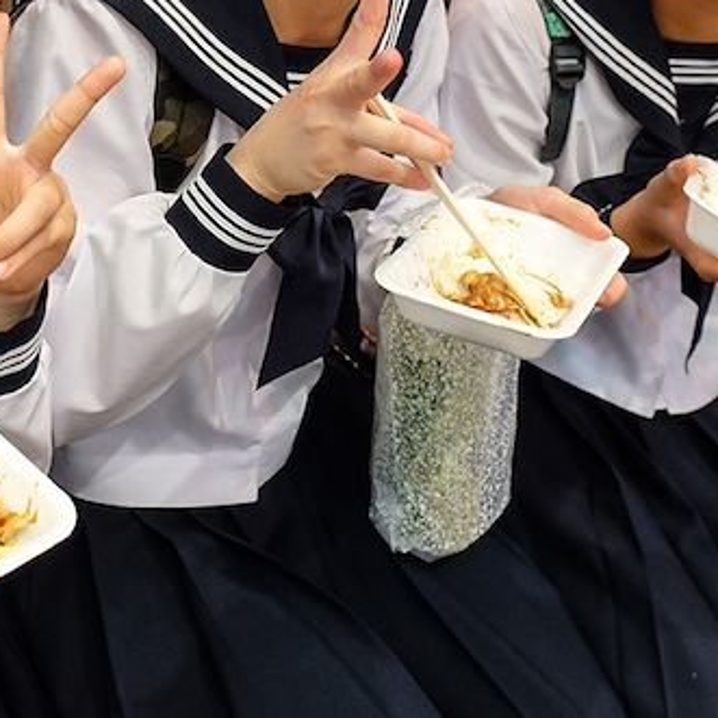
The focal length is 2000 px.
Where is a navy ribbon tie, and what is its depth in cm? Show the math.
Position in the image: (315, 276)
Endpoints: (261, 387), (348, 176)
Apparent size = sqrt((348 - 261)**2 + (387 - 176)**2) = 228 px
Real size ~ 12.6 cm
Depth = focal length * real size / apparent size = 2000 * 12.6 / 228 = 110.5 cm
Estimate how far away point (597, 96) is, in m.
1.249
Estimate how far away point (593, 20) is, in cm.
122.4
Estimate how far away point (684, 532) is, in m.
1.157
